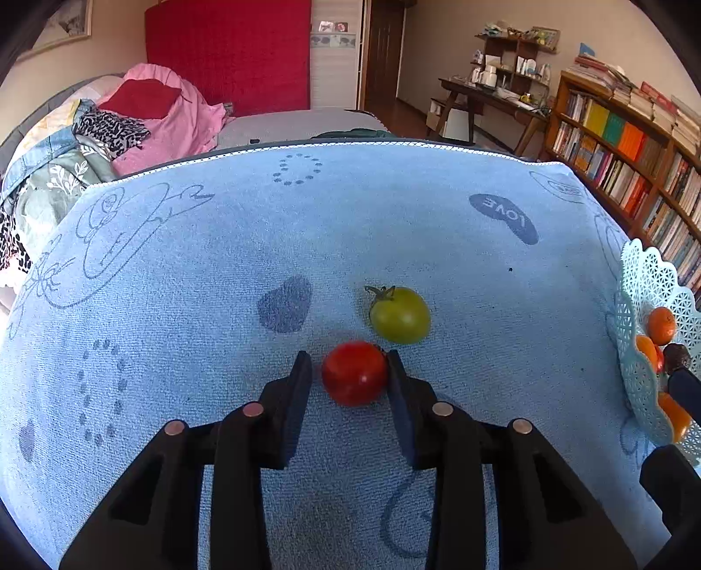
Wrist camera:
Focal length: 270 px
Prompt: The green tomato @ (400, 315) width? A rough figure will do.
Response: 3 cm.

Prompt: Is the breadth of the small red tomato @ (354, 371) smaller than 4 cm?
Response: Yep.

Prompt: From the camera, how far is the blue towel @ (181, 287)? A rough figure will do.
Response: 14 cm.

